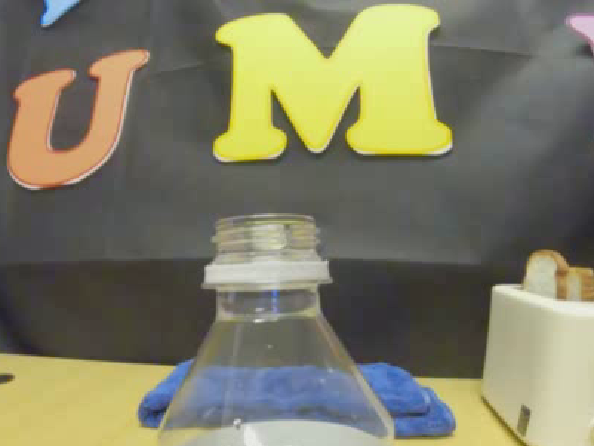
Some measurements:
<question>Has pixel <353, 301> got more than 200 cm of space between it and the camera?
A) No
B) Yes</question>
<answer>A)</answer>
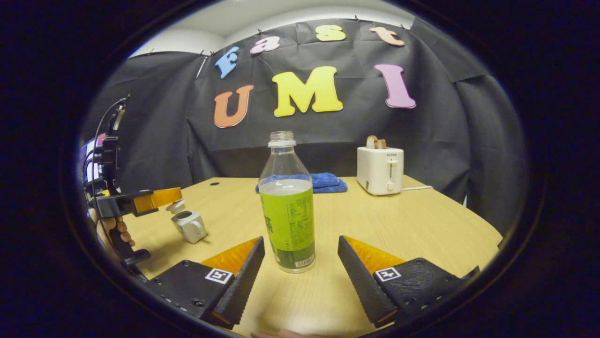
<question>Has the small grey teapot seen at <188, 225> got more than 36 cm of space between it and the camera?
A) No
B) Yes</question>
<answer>A)</answer>
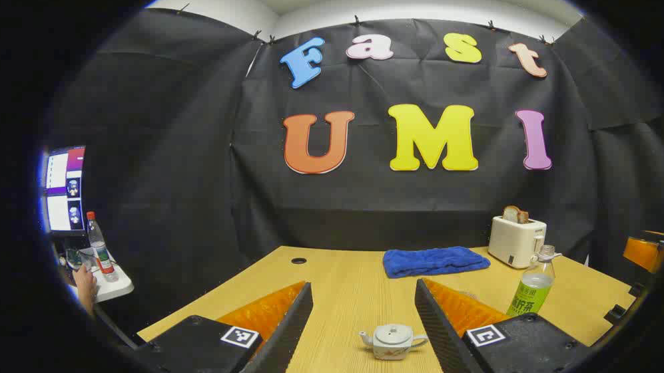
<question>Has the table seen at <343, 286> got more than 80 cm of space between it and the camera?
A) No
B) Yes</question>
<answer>A)</answer>
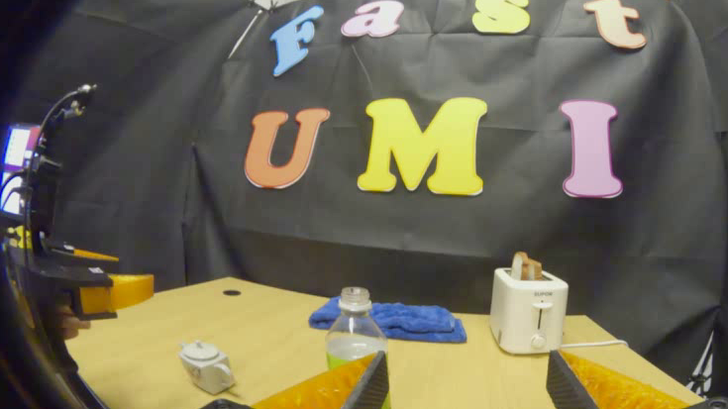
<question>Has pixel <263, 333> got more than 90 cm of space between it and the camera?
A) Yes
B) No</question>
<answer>B)</answer>
